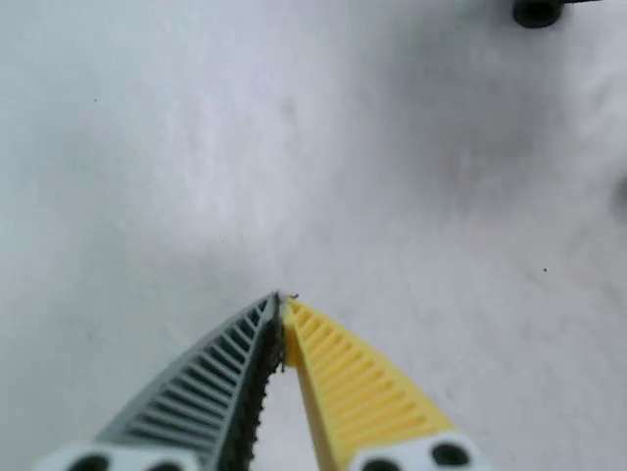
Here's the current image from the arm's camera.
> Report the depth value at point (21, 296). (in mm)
173 millimetres
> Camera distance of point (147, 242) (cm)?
17.0 centimetres
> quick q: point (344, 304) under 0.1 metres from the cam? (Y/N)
N
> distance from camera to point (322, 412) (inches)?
3.6 inches
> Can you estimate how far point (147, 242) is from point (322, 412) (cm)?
10.7 centimetres
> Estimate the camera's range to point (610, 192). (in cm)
15.6 centimetres
